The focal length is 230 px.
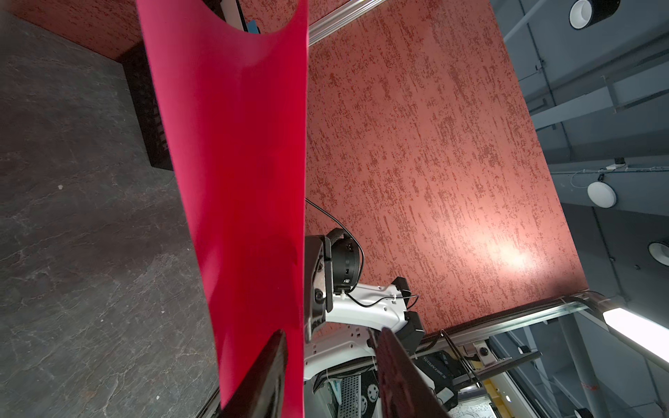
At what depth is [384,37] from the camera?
730 mm

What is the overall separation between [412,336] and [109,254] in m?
0.512

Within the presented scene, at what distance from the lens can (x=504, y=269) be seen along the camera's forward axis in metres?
0.744

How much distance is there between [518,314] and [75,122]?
1.173 metres

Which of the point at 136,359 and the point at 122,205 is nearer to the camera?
the point at 136,359

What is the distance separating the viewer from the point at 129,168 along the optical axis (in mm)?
479

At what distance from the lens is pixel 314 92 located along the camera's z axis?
2.558ft

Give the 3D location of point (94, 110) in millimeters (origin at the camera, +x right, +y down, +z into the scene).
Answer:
(-458, -175, 452)

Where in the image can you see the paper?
(246, 180)

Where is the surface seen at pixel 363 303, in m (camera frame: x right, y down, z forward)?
(0.048, 0.136, 0.355)

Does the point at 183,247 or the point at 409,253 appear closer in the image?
the point at 183,247

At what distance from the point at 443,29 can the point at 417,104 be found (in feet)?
0.688

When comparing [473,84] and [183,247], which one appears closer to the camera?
[183,247]

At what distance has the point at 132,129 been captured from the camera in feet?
1.688

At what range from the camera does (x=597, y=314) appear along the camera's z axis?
0.617 m

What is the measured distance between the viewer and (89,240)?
370 millimetres

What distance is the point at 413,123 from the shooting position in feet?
2.438

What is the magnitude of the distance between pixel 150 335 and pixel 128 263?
124 millimetres
